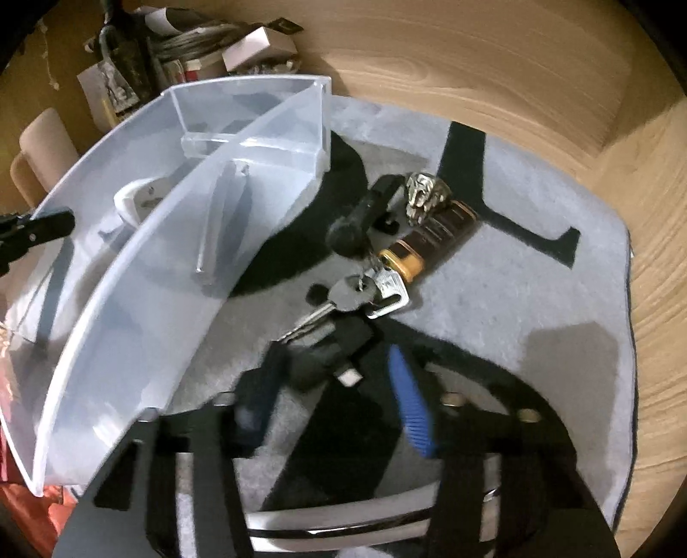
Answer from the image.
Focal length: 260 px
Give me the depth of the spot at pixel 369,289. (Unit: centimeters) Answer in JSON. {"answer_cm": 13.5}
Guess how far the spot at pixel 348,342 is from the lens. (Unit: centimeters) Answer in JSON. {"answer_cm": 12.4}
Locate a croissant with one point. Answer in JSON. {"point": null}
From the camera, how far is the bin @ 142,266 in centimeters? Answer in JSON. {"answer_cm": 7.1}
